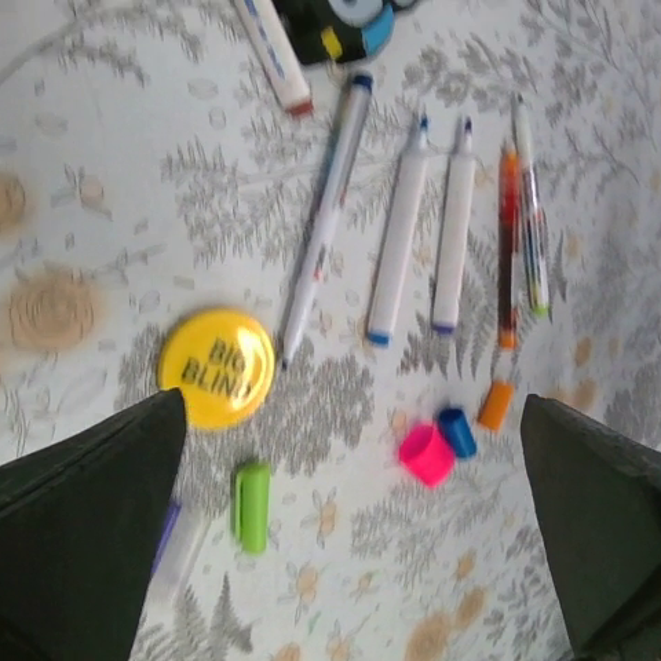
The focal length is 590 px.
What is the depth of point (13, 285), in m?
0.19
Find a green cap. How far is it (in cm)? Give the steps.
Location: (249, 506)
Edge pixels: (251, 459), (251, 554)
Apparent size = 554 - 459 = 95 px
Physical size: about 4.3 cm
Depth = focal length * physical size / apparent size = 590 * 4.3 / 95 = 26.7 cm
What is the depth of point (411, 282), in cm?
30.6
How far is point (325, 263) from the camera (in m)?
0.27
